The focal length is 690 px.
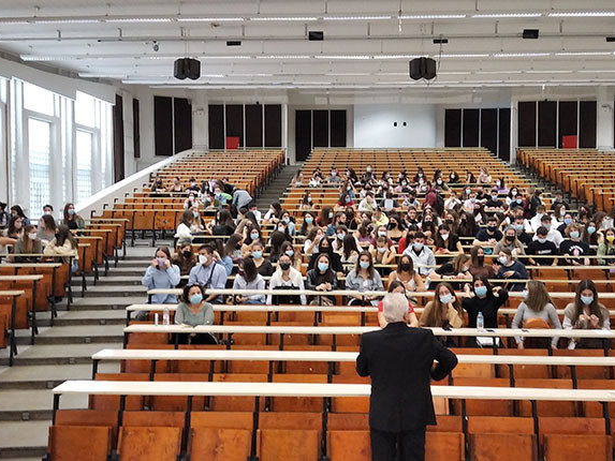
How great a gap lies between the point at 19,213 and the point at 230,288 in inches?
186

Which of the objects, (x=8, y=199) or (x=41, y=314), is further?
(x=8, y=199)

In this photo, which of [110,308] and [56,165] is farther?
[56,165]

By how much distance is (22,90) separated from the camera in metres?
18.3

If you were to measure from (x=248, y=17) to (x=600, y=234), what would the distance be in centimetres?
737

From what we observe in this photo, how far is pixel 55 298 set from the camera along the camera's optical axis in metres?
9.14

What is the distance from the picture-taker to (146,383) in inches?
193

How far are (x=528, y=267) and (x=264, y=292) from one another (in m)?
3.69

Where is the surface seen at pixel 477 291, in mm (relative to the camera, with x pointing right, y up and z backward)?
(1639, -586, -6645)

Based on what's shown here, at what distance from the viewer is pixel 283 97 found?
2892 cm

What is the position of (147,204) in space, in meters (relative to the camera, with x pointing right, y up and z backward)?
(-3.70, 0.61, -16.24)

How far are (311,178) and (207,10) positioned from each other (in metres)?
7.68

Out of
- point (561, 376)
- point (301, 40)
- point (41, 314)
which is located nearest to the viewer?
point (561, 376)

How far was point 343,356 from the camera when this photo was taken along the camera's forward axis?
511 cm

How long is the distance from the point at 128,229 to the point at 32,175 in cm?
570

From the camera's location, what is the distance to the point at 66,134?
21239 mm

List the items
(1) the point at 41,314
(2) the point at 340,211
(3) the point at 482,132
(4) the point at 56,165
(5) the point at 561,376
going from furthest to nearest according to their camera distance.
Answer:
(3) the point at 482,132, (4) the point at 56,165, (2) the point at 340,211, (1) the point at 41,314, (5) the point at 561,376

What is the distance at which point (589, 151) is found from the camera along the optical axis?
2594 centimetres

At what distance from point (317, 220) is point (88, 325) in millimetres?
5575

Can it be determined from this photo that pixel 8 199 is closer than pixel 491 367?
No

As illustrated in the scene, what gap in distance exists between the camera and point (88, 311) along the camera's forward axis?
939 cm

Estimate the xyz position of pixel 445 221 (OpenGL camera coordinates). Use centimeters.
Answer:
(221, 15, -1101)

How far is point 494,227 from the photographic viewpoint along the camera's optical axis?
1109 centimetres
